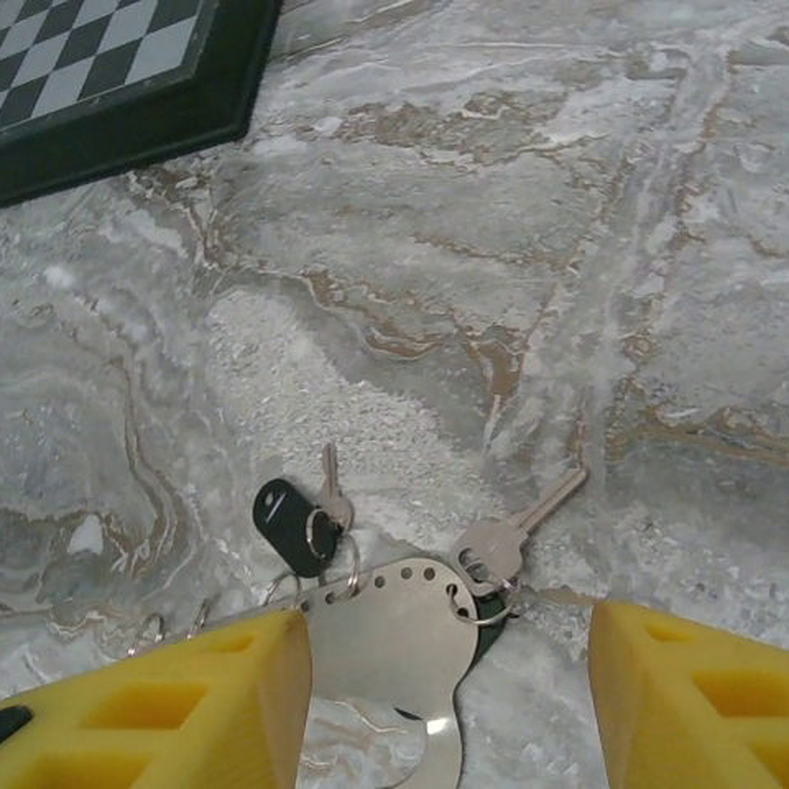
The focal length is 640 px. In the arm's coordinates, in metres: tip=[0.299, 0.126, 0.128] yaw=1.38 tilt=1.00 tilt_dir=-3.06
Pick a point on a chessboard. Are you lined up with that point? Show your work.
Chessboard: pixel (43, 97)
Going straight down, the gripper lands at: (600, 689)
Offset right in the image ≈ -0.286 m
Offset up in the image ≈ 0.343 m
Image right, in the arm's axes = (cos(yaw), sin(yaw)) = (cos(1.38), sin(1.38)) = (0.190, 0.982)
Image up, in the arm's axes = (-sin(yaw), cos(yaw)) = (-0.982, 0.190)
Move = offset right * image right + offset up * image up = -0.286 * (0.190, 0.982) + 0.343 * (-0.982, 0.190) = (-0.391, -0.216) m
New position = tip + move = (0.299, 0.126) + (-0.391, -0.216) = (-0.092, -0.090) m
Distance to move = sqrt((-0.391)^2 + (-0.216)^2) = 0.447 m
Lined up (within 0.02 m)? 0.447 >= 0.02, so no
